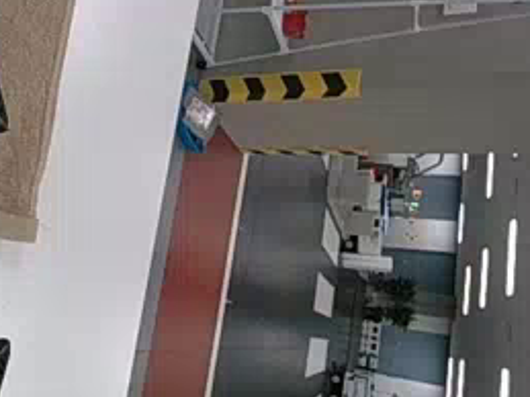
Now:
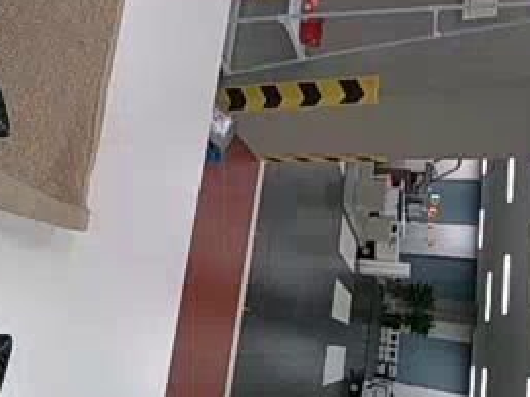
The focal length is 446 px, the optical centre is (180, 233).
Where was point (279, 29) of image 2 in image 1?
[262, 21]
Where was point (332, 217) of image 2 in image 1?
[315, 211]
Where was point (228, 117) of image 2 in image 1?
[211, 109]
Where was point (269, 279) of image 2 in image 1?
[252, 272]
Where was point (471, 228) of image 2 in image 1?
[452, 223]
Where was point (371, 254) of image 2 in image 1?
[354, 248]
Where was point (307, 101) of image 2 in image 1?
[291, 93]
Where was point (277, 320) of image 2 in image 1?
[260, 312]
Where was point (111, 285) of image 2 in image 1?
[69, 271]
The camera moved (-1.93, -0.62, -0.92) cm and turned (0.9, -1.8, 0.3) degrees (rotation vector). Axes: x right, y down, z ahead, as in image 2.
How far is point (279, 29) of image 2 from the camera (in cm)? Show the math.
Same point in image 1: (262, 21)
Lens distortion: small
Without the rotation = (262, 21) rotated by (-0.9, 1.8, -0.3) degrees = (275, 28)
Disparity in x = 275 - 279 = -4 px, too small to triangulate
Depth by eye ≈ 222.8 cm
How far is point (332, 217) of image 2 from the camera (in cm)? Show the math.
Same point in image 1: (315, 211)
Lens distortion: small
Without the rotation = (315, 211) rotated by (-0.9, 1.8, -0.3) degrees = (330, 217)
Disparity in x = 330 - 332 = -2 px, too small to triangulate
Depth by eye ≈ 575.1 cm
